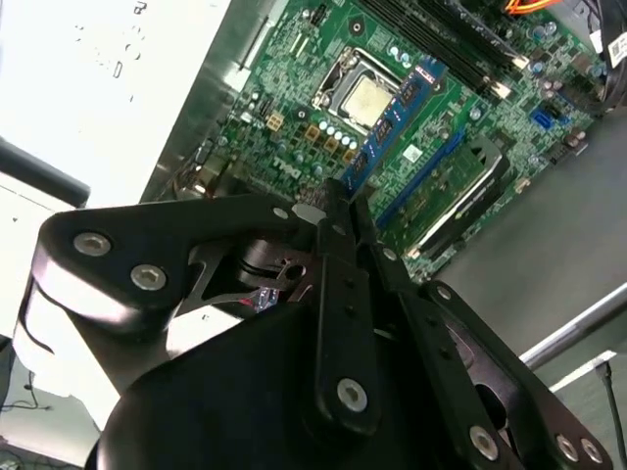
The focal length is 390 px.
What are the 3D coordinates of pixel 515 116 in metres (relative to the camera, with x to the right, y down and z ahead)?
(0.161, -0.092, 0.305)

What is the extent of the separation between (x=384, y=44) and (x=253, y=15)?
10.5 centimetres

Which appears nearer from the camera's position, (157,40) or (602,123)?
(157,40)

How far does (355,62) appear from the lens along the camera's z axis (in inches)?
11.38

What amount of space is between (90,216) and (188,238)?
0.79 inches

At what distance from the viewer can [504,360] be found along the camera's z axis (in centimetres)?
10.3

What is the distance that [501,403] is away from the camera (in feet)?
0.325

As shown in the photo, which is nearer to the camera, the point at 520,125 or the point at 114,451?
the point at 114,451

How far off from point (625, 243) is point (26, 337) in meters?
0.288

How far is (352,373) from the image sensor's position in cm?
7.0

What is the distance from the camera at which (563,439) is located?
0.084 meters

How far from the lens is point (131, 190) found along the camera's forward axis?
7.72 inches

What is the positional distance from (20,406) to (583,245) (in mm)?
2409

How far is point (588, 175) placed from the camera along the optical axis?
0.284 metres

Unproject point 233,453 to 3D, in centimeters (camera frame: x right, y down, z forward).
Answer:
(-1.1, 3.2, 5.5)

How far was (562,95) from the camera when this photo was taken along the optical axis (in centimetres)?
28.5

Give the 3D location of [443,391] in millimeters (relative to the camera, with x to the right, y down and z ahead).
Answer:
(25, 31, 75)

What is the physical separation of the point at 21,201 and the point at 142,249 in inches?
6.08

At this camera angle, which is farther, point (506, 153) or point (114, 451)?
point (506, 153)

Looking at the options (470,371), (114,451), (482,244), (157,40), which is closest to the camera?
(114,451)

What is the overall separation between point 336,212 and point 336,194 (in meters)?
0.015

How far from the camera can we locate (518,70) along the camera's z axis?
0.887 ft

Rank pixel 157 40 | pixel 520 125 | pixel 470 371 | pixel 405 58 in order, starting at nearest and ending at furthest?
pixel 470 371, pixel 157 40, pixel 405 58, pixel 520 125
